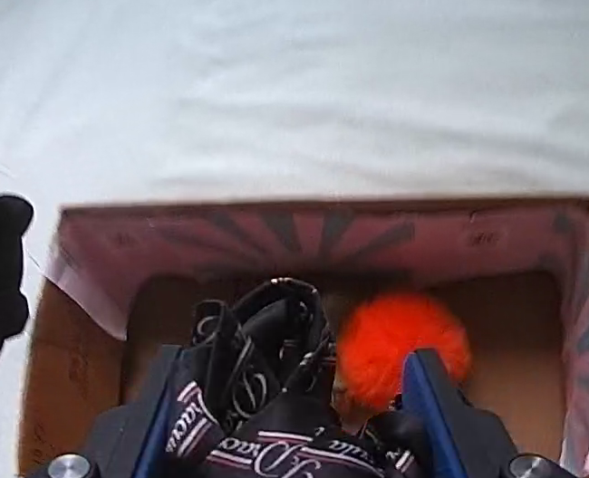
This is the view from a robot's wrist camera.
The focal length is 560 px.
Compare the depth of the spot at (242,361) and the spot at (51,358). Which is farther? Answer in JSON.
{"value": "spot at (51,358)"}
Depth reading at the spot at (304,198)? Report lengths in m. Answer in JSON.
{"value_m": 0.286}
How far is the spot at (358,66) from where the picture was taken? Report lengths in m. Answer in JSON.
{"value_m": 0.433}
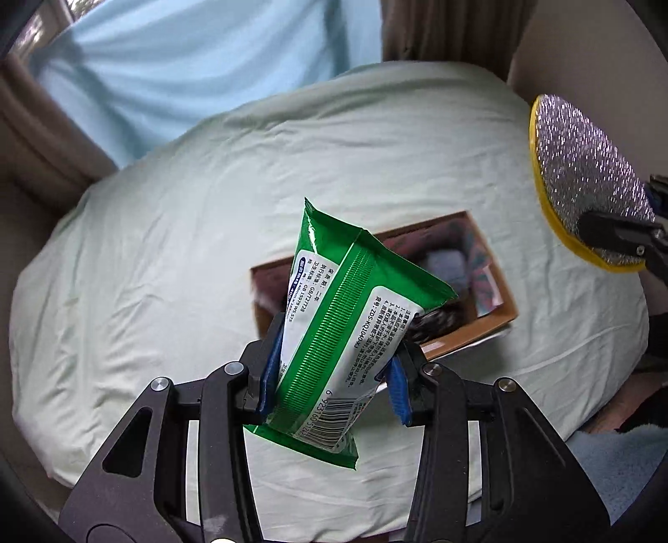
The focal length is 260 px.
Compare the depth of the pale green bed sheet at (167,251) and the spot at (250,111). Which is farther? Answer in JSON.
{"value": "spot at (250,111)"}
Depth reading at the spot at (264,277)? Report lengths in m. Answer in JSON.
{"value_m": 0.345}
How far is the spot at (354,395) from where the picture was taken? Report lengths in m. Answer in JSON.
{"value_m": 0.086}
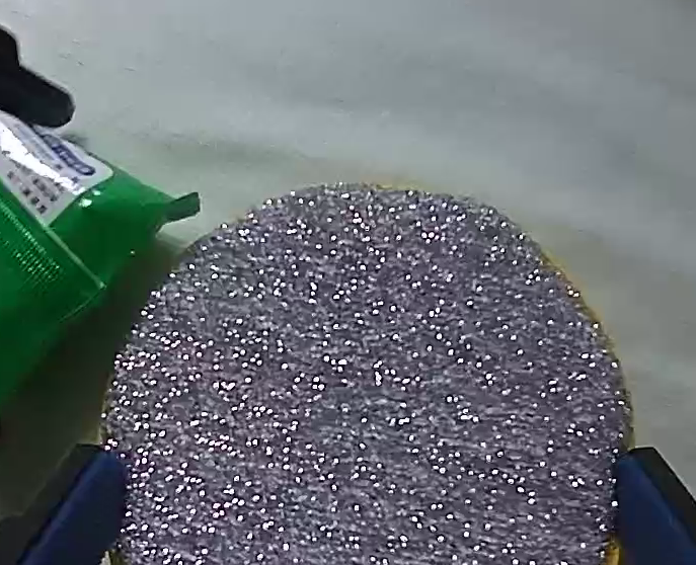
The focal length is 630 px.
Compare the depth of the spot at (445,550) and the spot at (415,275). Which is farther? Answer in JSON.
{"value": "spot at (415,275)"}
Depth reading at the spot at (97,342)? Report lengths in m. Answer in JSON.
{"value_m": 0.132}
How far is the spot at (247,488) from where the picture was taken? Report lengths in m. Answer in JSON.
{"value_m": 0.104}
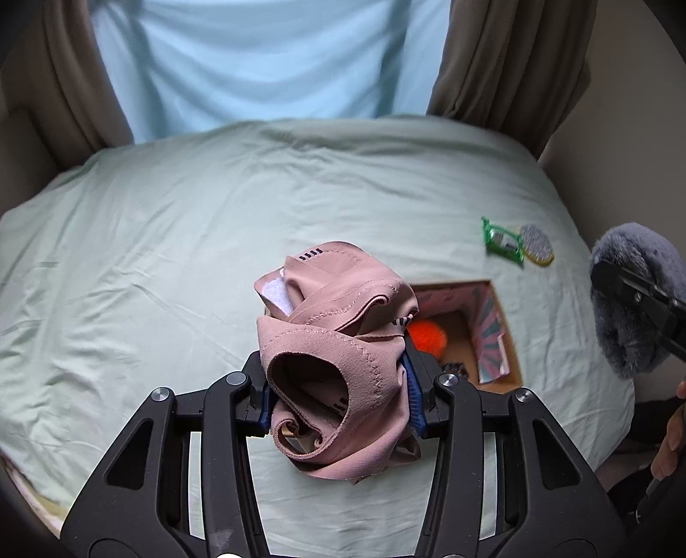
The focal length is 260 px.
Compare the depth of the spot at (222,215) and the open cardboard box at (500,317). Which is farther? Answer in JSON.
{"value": "spot at (222,215)"}
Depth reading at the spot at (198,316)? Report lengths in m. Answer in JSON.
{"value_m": 0.377}
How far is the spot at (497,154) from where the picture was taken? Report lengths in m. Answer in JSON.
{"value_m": 0.661}
